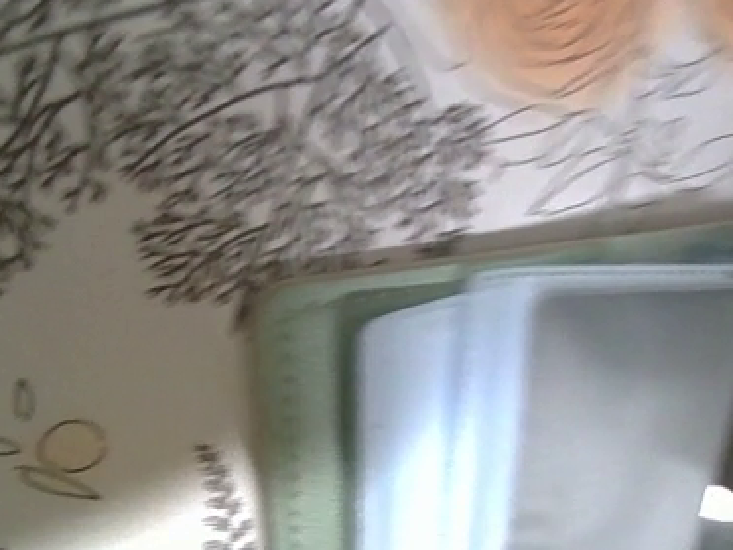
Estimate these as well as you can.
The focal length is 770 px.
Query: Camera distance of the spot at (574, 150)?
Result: 117 millimeters
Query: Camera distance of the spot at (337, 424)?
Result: 108 millimeters
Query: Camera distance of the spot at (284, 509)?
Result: 110 millimeters
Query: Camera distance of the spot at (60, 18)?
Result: 82 millimeters
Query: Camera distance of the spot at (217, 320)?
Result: 99 millimeters
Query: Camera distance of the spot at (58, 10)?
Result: 82 millimeters
